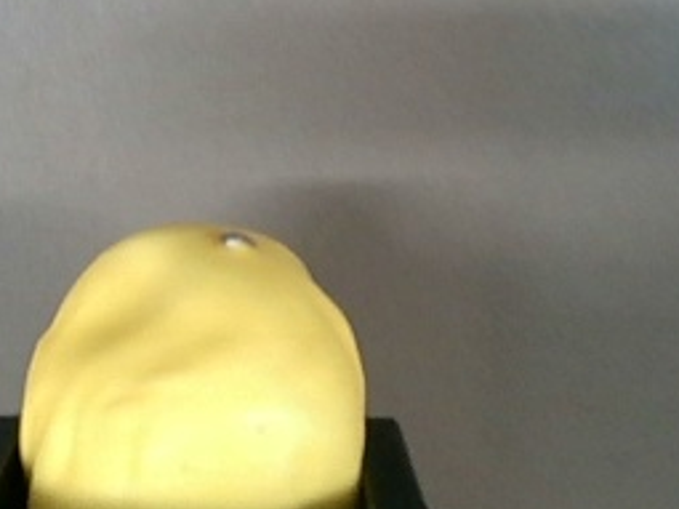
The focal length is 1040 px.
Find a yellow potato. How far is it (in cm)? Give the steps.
Pixel: (190, 475)
Opposite edges: (27, 489), (360, 489)
Size in pixels = 360 - 27 = 333 px
Physical size ~ 4.6 cm
Distance = focal length * physical size / size in pixels = 1040 * 4.6 / 333 = 14.4 cm
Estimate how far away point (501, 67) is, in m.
0.222
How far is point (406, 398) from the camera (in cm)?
22.9
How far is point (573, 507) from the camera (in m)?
0.231
